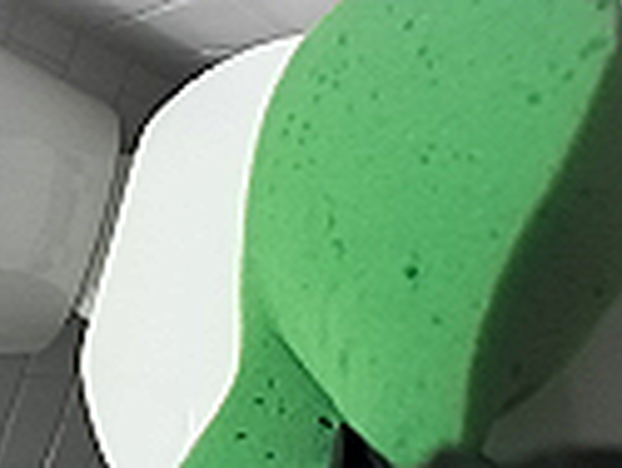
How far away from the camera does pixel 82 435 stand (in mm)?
781

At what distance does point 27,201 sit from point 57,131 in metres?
0.080

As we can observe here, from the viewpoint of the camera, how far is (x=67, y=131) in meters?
0.458

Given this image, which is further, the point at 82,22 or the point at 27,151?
the point at 82,22

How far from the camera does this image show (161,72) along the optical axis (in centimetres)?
65.7

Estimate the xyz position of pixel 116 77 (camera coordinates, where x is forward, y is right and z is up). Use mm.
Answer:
(643, -287, 232)

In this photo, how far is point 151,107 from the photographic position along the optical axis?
2.245 ft

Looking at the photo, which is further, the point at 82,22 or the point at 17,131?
the point at 82,22

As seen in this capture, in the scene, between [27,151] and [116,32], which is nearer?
[27,151]

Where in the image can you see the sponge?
[430,226]

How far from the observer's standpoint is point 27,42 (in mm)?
573

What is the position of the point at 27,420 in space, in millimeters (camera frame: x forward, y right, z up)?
(719, -474, -312)

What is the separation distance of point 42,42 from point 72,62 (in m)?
0.040

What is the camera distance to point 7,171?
42.0cm

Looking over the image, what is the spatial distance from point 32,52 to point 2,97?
0.646 ft

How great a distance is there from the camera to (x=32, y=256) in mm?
432

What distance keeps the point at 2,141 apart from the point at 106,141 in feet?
0.310

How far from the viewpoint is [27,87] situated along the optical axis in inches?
17.78
